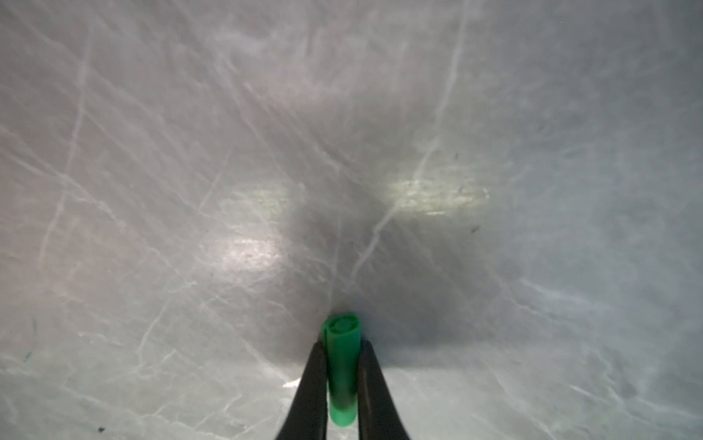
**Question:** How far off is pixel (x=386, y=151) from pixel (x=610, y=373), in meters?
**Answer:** 0.121 m

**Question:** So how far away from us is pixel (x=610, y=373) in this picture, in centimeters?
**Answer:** 9.6 cm

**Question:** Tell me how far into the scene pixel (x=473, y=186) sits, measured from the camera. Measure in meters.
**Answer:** 0.075 m

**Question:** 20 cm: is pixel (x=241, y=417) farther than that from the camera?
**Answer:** No

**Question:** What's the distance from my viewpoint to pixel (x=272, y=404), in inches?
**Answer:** 4.3 in

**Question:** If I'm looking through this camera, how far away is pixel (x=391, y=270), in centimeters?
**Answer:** 8.5 cm

